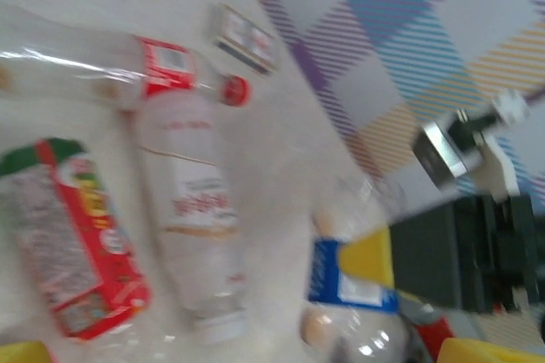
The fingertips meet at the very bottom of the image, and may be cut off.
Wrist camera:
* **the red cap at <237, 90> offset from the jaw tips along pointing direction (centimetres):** 33.9
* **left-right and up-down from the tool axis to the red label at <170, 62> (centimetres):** 5.7 left / 4.7 up
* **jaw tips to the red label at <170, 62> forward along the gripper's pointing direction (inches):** 10.7
